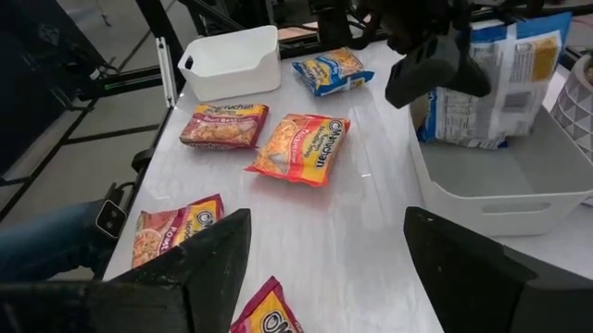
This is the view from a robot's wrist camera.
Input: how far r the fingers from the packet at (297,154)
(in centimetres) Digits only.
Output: 31.6
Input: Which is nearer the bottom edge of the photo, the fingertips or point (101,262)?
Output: point (101,262)
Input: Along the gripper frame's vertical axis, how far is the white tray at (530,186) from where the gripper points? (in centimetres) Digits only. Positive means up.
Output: -8.8
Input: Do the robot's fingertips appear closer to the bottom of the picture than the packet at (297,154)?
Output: yes
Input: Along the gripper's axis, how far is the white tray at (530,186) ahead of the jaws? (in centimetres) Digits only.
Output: 22.7
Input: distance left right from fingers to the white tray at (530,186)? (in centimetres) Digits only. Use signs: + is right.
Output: 26.5
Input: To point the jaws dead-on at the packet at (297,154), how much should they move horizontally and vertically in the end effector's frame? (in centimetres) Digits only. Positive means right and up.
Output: (-1.1, -7.4)
